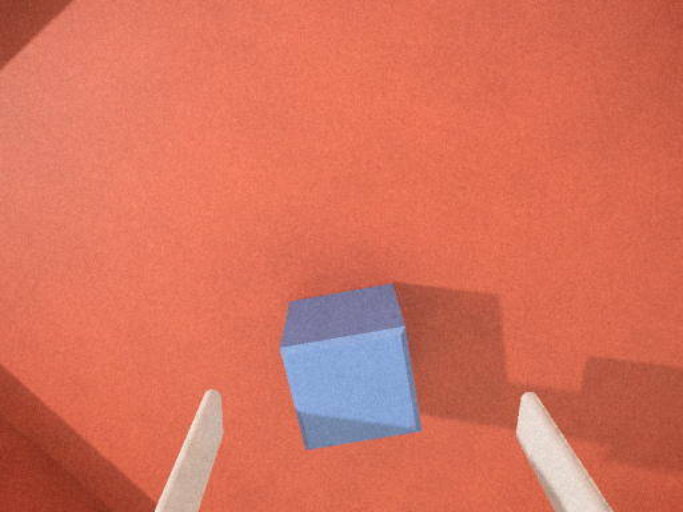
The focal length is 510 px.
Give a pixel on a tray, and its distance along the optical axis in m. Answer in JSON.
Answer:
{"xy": [331, 188], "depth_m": 0.128}

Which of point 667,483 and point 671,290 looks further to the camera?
point 667,483

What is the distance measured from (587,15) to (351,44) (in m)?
0.054

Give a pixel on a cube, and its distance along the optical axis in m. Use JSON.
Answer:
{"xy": [350, 367], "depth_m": 0.113}

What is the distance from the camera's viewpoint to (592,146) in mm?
126

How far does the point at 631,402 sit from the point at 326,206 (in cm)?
10.7

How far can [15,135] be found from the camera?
12.3 centimetres

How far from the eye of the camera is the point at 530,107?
0.402ft

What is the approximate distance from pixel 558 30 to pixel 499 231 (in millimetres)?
49

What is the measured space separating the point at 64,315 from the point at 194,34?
82 millimetres

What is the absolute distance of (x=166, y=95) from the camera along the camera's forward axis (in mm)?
121

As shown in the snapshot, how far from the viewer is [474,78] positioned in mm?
120

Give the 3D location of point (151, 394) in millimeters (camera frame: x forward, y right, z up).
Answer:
(147, -55, -40)

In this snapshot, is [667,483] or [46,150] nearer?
[46,150]

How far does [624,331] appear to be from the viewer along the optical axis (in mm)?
142

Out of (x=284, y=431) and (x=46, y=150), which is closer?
(x=46, y=150)

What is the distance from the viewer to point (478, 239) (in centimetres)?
13.3

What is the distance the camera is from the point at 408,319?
0.460 ft

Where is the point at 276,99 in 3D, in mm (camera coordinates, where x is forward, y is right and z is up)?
(121, -15, 37)
